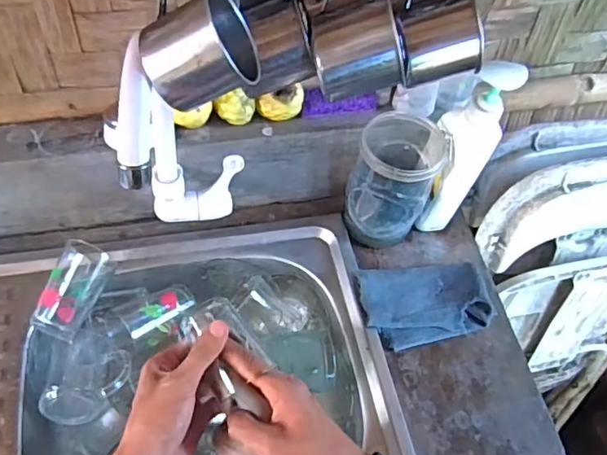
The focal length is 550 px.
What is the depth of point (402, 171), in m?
0.647
